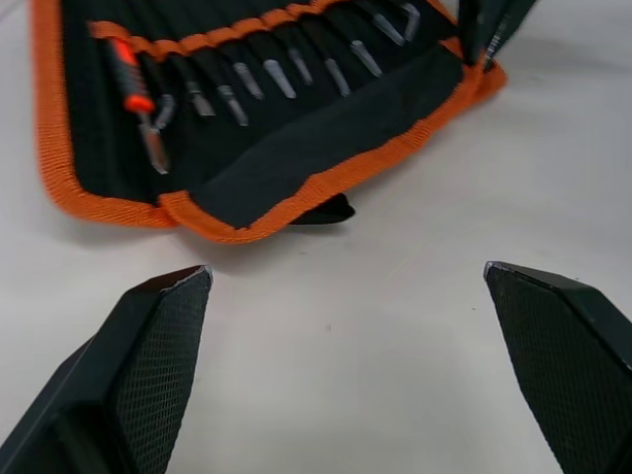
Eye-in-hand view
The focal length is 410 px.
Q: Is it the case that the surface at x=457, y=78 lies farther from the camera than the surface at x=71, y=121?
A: Yes.
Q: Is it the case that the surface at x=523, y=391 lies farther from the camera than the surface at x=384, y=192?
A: No.
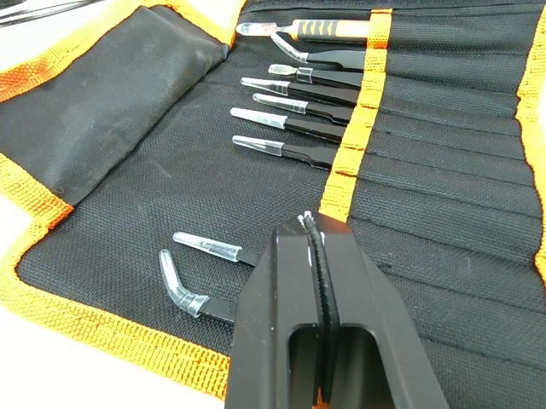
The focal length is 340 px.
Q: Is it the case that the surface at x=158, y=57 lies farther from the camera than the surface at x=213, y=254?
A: Yes.
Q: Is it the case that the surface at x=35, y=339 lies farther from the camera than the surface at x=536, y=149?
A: No.
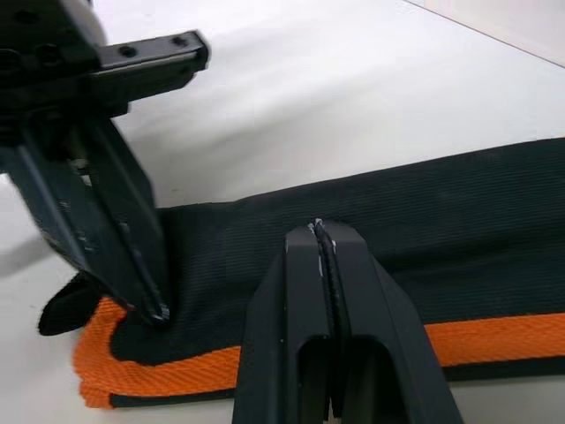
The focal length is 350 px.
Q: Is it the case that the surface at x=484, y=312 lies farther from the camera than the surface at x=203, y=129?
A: No.
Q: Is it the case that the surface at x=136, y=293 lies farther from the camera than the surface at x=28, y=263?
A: No.
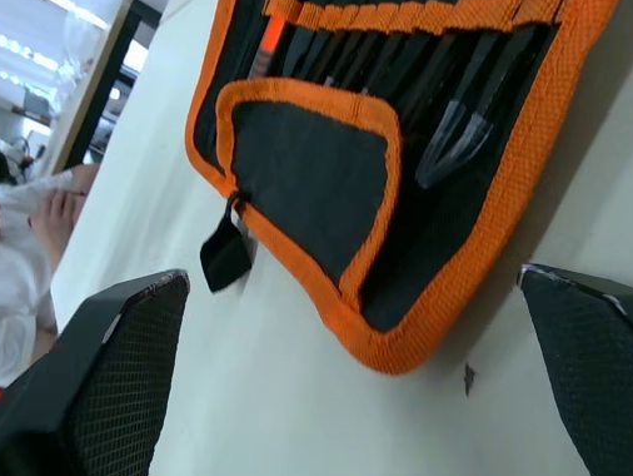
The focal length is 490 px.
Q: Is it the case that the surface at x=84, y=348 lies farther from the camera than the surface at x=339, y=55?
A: No.
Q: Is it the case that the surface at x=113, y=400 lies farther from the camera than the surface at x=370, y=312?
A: No.
